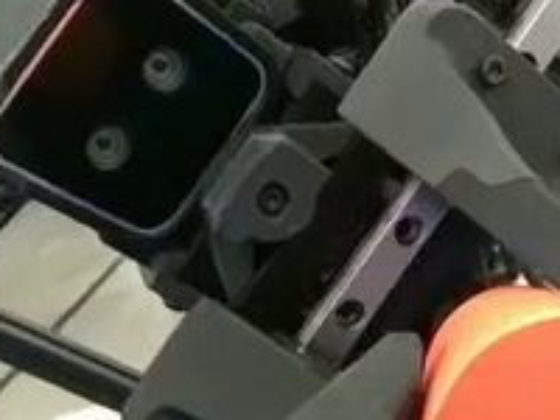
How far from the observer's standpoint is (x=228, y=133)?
0.605 feet

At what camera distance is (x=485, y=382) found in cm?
7.6

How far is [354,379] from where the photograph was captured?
0.090 m

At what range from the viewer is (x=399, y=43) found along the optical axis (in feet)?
0.529

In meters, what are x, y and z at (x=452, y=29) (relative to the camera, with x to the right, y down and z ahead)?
(0.031, -0.033, 0.162)

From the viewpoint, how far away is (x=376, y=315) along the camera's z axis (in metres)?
0.180

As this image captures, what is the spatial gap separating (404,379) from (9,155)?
105 mm

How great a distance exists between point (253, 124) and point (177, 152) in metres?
0.016

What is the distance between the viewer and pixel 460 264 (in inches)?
7.10

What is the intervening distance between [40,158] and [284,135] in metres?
0.044

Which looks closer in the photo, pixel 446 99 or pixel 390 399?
pixel 390 399

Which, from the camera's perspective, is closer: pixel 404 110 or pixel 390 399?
pixel 390 399

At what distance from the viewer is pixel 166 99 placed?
0.591ft

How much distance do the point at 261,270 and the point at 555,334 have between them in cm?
11.1

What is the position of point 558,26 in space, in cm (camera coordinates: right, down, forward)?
(5.9, -3.9, 18.5)

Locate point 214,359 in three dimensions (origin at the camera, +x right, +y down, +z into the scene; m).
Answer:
(-0.011, 0.026, 0.164)

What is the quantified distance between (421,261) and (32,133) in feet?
0.249

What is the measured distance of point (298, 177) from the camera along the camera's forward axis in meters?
0.180

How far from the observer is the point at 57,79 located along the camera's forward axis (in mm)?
173

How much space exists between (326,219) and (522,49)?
5.4cm
